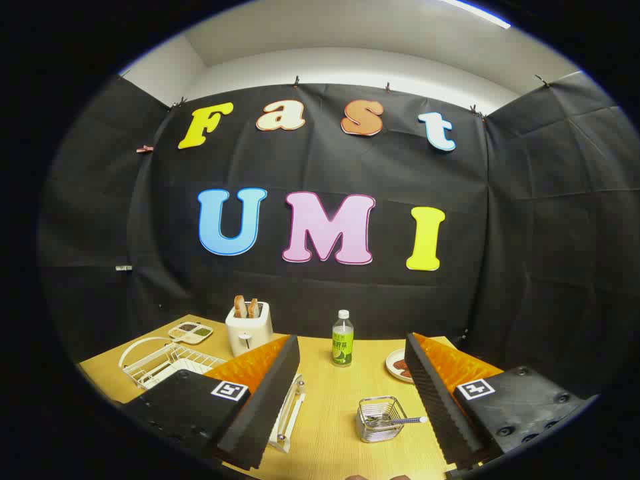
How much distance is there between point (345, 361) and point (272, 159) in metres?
0.873

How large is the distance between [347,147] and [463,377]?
921 millimetres

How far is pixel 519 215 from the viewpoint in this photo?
646 millimetres

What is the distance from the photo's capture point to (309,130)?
834 millimetres

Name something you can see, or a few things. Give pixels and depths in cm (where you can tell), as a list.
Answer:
- dish rack (167,364)
- wooden table (325,427)
- green bottle (343,338): 52.0 cm
- white toaster (249,327): 51.9 cm
- wire basket (380,419)

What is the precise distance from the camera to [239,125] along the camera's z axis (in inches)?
33.43

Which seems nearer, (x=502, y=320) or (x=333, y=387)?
(x=333, y=387)

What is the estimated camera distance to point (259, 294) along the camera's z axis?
822mm

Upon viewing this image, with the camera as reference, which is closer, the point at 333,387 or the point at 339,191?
the point at 333,387

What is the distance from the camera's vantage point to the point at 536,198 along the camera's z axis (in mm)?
551

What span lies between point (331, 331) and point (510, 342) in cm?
81.0

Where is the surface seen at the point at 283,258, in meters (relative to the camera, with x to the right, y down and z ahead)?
(-0.142, 0.078, 0.820)

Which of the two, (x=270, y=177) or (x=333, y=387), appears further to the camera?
(x=270, y=177)

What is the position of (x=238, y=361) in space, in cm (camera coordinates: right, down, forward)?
(-4.9, 7.5, 9.8)

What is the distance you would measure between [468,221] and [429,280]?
1.180 ft

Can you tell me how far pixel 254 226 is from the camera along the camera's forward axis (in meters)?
0.826

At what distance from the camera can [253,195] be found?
83.0 centimetres

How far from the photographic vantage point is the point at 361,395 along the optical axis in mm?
402
